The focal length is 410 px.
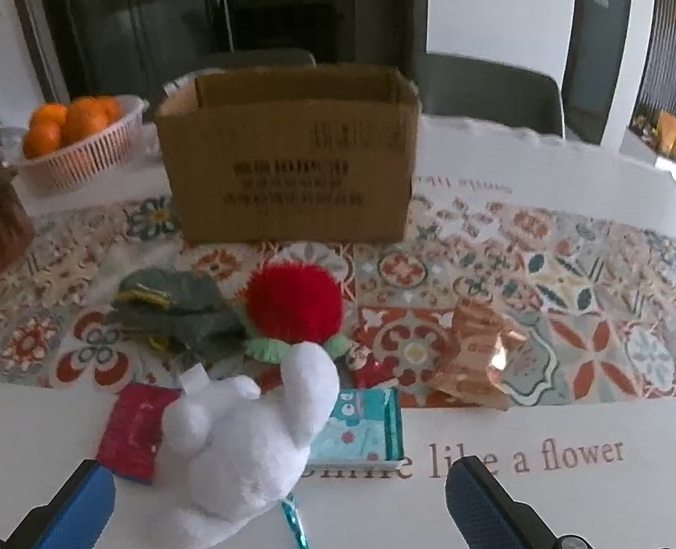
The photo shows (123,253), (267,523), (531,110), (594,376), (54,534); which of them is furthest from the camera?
(531,110)

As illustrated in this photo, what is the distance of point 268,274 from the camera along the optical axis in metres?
0.294

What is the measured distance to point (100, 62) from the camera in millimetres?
1376

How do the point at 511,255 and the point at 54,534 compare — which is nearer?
the point at 54,534

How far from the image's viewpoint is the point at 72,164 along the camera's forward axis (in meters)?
0.510

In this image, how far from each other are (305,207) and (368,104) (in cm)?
12.1

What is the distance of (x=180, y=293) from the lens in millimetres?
301

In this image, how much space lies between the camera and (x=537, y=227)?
471 millimetres

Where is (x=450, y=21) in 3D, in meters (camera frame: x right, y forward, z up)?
(0.446, 1.254, 0.951)

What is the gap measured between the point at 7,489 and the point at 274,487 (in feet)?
0.764

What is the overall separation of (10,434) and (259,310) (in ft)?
0.812

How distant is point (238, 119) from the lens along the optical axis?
0.321 meters

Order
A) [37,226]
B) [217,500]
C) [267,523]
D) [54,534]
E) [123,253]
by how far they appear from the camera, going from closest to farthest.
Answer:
[54,534]
[217,500]
[267,523]
[123,253]
[37,226]

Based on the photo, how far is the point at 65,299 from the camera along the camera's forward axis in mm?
359

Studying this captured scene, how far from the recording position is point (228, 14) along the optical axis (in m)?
1.315

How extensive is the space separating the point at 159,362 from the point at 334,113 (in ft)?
0.836

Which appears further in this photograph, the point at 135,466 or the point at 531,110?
the point at 531,110

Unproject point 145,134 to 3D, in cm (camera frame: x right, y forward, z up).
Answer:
(-34.5, 66.9, 27.8)

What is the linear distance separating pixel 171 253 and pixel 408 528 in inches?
13.81

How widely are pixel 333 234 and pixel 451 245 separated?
0.423ft

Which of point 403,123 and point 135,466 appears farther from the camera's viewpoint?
point 403,123

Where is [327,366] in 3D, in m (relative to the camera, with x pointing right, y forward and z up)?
(-0.006, 0.222, -0.051)

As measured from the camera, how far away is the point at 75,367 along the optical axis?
298 mm
